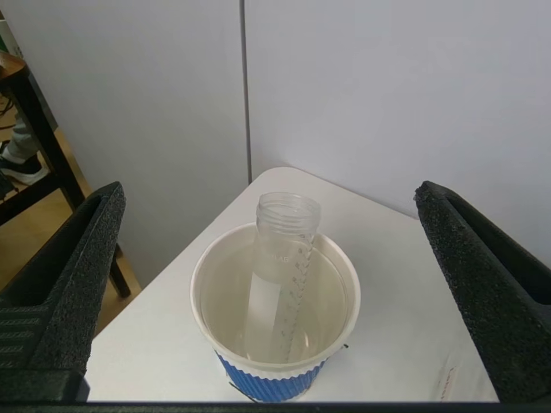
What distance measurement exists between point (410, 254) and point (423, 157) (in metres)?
0.085

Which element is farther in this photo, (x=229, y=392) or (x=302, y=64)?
(x=302, y=64)

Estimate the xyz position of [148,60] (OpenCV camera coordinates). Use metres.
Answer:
(-0.142, -0.163, 0.398)

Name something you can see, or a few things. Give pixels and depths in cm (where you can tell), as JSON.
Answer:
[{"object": "empty clear tube", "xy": [287, 229]}, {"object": "blue paper cup", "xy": [273, 367], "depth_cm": 16.5}]

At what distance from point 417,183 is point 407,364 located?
13.8 cm

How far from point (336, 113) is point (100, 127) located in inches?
16.63

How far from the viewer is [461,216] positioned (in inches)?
4.29

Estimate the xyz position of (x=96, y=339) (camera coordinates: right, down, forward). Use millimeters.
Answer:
(-133, 99, 263)

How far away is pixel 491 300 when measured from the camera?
0.089 meters

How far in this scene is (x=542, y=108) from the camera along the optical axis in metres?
0.232

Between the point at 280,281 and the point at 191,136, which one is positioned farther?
the point at 191,136

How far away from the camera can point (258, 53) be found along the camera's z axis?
0.314 metres

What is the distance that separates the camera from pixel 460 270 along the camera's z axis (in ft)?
0.339

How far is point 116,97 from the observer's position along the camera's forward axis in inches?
19.03

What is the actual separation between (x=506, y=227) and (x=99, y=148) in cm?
60.0

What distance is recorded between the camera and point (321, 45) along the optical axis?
279mm

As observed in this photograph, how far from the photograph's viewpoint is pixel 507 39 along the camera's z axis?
219 millimetres

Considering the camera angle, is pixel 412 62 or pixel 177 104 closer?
pixel 412 62
